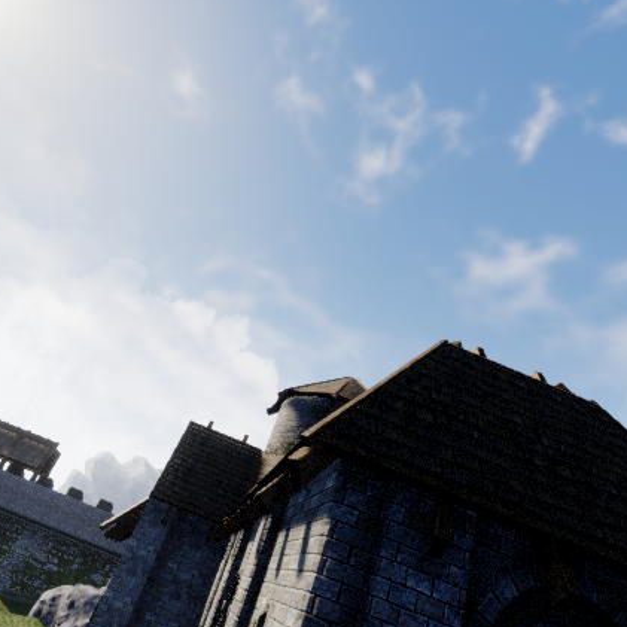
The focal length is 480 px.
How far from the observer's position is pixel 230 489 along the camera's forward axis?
16436 mm

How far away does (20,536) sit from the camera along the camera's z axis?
37072 mm

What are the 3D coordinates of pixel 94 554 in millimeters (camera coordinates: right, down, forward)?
(-18228, 20235, 37856)

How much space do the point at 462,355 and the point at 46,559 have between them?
138 ft

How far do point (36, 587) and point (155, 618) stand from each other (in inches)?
1200

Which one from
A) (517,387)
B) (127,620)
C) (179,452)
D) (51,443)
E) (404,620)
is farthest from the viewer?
(51,443)

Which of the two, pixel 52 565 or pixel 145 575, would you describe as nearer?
pixel 145 575

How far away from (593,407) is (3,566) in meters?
44.3

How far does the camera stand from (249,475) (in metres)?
17.3

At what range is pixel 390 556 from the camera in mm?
4940

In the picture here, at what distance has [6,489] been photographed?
1494 inches

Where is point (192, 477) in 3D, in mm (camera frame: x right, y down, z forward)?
(-4259, 5831, 16252)

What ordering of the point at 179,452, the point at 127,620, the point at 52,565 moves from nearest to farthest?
the point at 127,620
the point at 179,452
the point at 52,565

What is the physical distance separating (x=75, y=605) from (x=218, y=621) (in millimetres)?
14475

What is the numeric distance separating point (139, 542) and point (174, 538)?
1122 mm

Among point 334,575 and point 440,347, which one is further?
point 440,347

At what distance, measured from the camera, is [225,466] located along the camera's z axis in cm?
1722

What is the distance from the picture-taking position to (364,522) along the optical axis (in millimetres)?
5223

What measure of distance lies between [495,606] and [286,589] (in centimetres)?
235

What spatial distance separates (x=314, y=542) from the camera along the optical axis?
17.3 feet

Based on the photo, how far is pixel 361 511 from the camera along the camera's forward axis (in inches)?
207

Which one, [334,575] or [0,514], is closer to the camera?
[334,575]

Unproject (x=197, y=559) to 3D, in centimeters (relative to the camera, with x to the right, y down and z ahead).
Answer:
(-380, 805, 1497)
